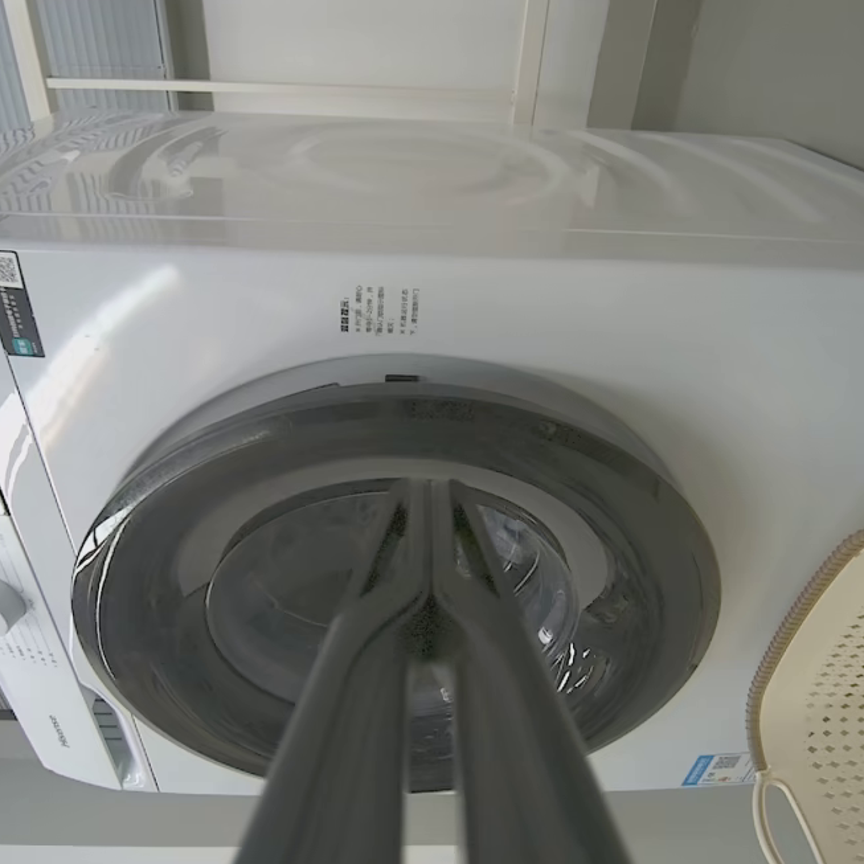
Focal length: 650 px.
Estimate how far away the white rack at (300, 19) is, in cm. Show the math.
True span ≈ 81.7 cm
Endpoints: (8, 19), (547, 19)
Apparent span = 547 - 8 = 539 px
Depth = focal length × true span / apparent span = 650 × 81.7 / 539 = 98.5 cm
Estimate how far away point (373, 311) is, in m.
0.37
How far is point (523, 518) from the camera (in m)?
0.41
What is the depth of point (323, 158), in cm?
52.0
